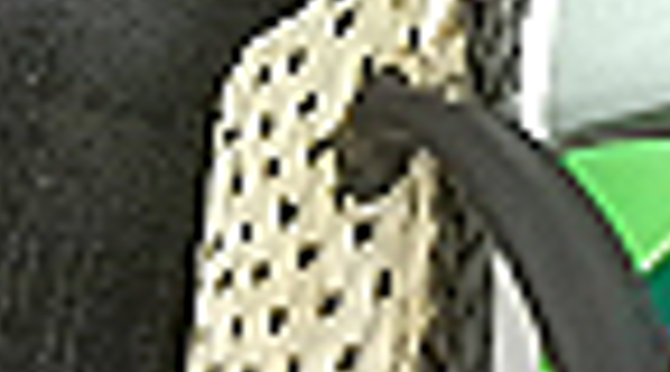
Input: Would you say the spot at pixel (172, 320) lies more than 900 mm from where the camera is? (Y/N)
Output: N
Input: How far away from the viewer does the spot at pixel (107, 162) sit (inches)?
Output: Roughly 14.5 in from the viewpoint.
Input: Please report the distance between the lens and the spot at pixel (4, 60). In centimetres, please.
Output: 35.5 cm or so.
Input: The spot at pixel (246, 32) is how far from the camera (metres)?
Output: 0.403 m or so.
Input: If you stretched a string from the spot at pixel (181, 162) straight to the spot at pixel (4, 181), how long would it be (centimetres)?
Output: Just about 7.3 cm.
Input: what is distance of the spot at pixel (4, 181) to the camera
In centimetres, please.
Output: About 35.1 cm from the camera.
